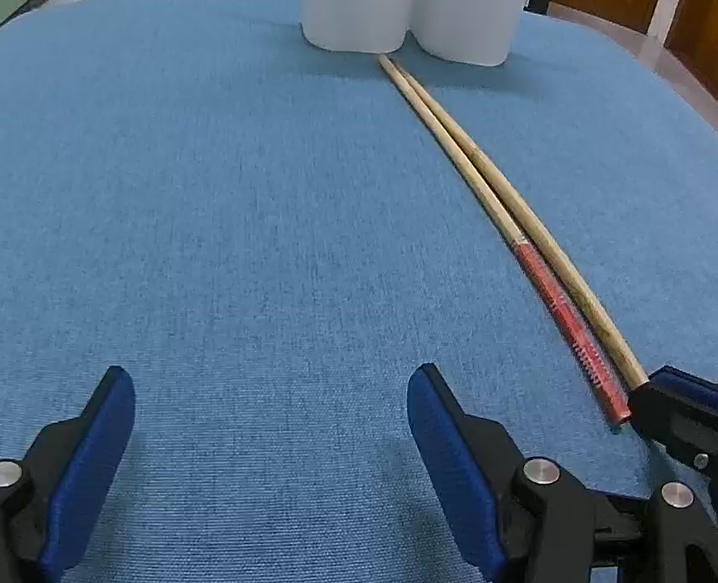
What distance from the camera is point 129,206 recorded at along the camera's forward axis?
179mm

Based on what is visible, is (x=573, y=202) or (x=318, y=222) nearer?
(x=318, y=222)

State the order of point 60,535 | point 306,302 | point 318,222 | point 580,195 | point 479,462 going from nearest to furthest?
point 60,535 < point 479,462 < point 306,302 < point 318,222 < point 580,195

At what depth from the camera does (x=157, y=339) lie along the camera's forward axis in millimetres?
148

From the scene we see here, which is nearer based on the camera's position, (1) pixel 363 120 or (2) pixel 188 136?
(2) pixel 188 136

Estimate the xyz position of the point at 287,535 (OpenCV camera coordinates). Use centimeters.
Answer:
(-1.6, 6.4, 12.0)

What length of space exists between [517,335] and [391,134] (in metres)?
0.118

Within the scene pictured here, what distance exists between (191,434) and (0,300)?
0.281 feet

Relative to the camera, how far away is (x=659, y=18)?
218.0cm

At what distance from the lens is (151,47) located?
0.859 ft

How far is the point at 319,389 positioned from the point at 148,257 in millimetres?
77

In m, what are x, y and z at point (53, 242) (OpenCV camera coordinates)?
(-0.113, -0.017, 0.162)

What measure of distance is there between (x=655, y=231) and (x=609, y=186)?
3.6cm

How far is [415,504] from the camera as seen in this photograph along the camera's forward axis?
131mm

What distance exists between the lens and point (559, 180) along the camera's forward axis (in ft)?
0.783

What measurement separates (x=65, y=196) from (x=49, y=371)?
83mm

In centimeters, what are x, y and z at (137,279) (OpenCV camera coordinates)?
(-7.5, -0.3, 15.9)

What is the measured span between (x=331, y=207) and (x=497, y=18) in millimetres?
183

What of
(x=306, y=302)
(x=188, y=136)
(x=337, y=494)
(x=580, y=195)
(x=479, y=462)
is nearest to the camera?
(x=479, y=462)

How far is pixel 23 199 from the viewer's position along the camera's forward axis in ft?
0.563

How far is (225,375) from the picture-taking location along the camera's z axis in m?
0.145

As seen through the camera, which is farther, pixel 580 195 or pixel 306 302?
pixel 580 195

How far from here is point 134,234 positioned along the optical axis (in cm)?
17.1
